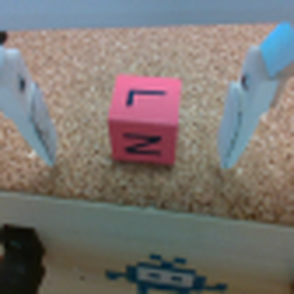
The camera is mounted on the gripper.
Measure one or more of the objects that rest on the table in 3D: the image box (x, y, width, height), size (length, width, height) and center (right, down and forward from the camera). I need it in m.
pink letter cube: [108, 74, 74, 90], [0.036, 0.033, 0.037], [-0.001, -0.014, 0.206] m

